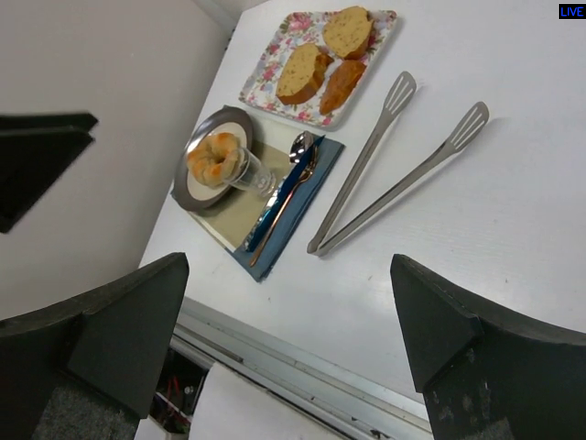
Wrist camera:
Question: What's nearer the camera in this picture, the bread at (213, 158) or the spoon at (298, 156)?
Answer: The spoon

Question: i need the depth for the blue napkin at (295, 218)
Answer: 53.2 cm

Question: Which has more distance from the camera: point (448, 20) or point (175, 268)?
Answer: Point (448, 20)

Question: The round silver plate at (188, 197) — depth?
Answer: 70.6 cm

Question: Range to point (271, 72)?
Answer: 71.9 cm

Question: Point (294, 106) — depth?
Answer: 63.5 cm

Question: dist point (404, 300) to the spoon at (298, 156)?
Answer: 44.4 cm

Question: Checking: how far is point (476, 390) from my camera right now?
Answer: 7.3 cm

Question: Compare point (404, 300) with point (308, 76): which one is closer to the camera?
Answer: Point (404, 300)

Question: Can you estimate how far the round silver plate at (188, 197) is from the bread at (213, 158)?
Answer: 10.0 cm

